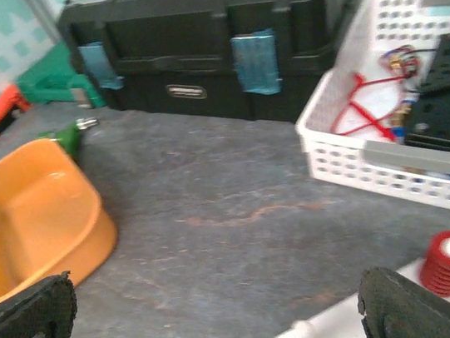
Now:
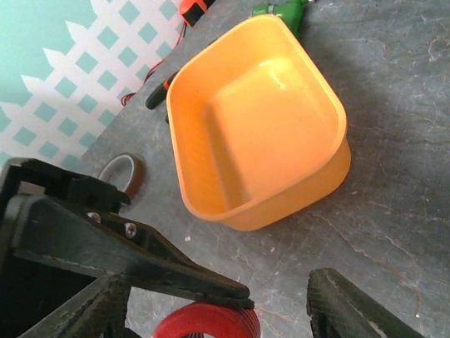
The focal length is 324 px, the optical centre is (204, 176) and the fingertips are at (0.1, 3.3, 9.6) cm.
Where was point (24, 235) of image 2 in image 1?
out of view
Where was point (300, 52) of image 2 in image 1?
[71, 163]
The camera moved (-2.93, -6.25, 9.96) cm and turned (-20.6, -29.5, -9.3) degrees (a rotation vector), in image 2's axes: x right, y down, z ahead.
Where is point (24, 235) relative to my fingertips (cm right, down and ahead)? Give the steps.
Same point in image 1: out of view, so can't triangulate
Depth by eye ≈ 11.3 cm
Right of the camera = (x − centre x) × depth ÷ focal length = (24 − 204) × 11.3 ÷ 324 = -6.3 cm
Down from the camera = (y − centre y) × depth ÷ focal length = (235 − 176) × 11.3 ÷ 324 = 2.1 cm
From the fingertips = (right, down, depth) − fingertips = (-6.3, 2.1, 11.3) − (0.1, 3.3, 9.6) = (-6.4, -1.2, 1.7) cm
Is that point where the fingertips would close? no
